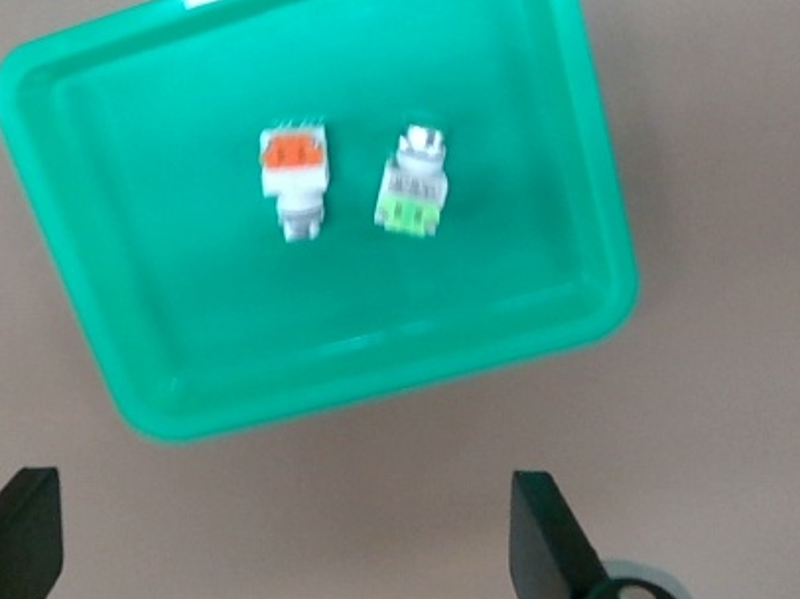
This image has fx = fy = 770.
**Question:** How close are the fingertips to the green tray @ (438, 18), distance-wise?
**Answer:** 0.325 meters.

